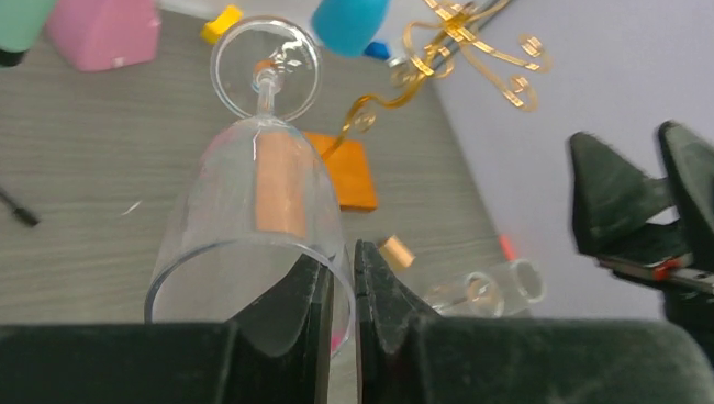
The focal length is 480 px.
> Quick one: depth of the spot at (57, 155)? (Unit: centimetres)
about 51.0cm
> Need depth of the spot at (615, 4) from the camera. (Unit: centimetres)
about 80.4cm
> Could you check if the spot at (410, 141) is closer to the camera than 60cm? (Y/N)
N
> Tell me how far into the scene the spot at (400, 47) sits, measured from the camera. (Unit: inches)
about 40.0in
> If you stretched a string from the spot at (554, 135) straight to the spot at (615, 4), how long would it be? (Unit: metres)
about 0.241m
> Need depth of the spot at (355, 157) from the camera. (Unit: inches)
about 30.2in
